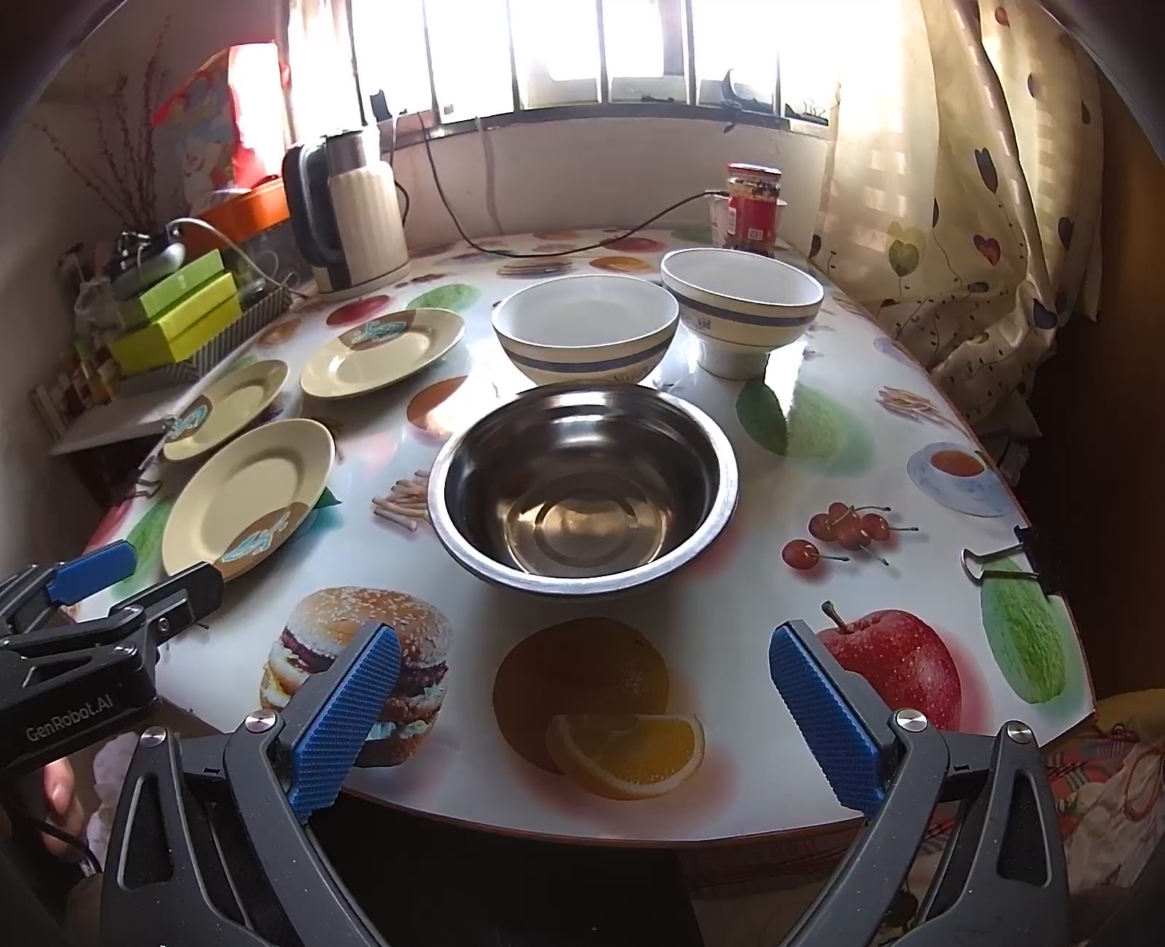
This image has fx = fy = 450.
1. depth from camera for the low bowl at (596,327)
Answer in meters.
Looks like 0.279 meters.
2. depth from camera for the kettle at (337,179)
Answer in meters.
Looks like 0.395 meters.
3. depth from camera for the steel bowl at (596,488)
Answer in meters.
Looks like 0.221 meters.
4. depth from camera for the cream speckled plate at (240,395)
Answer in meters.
Looks like 0.333 meters.
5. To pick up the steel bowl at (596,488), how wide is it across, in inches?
Approximately 5.0 inches.
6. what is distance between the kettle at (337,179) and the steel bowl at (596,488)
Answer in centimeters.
They're about 53.2 centimeters apart.
